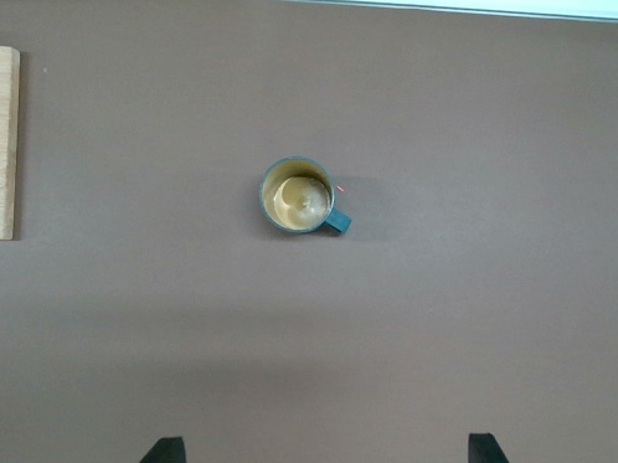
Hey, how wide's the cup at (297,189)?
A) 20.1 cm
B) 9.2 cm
B)

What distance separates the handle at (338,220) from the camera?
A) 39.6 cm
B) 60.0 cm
B)

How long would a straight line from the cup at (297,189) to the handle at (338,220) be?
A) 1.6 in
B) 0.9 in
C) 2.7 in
C)

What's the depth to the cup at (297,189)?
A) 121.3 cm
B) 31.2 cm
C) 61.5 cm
C)

